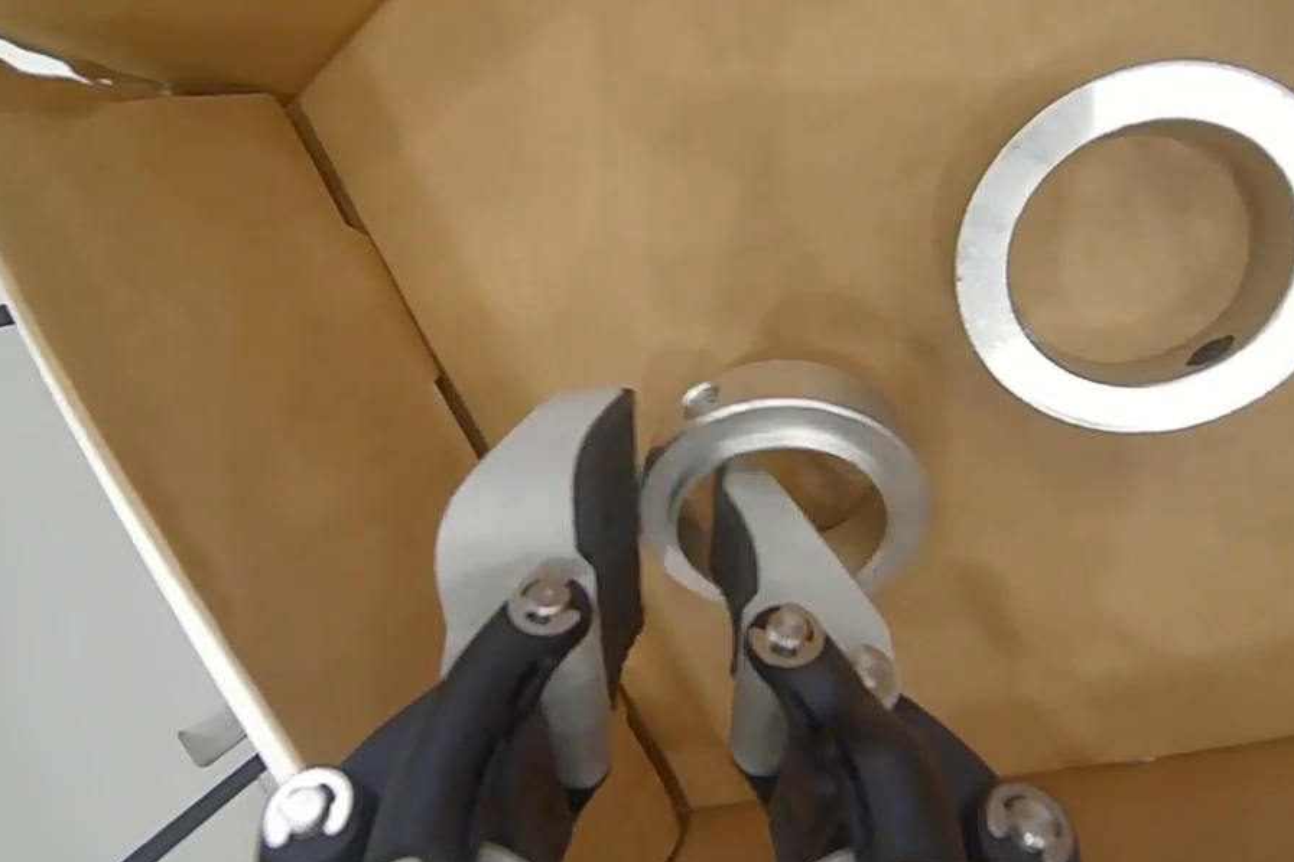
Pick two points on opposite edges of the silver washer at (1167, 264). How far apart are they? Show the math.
Actual span ≈ 4.9 cm
Edge pixels: (1069, 92), (1247, 403)
Apparent span = √((1247 - 1069)² + (403 - 92)²) = 358 px
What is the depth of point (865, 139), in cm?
11.4
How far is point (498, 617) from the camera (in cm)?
8.2
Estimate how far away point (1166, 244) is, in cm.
10.2
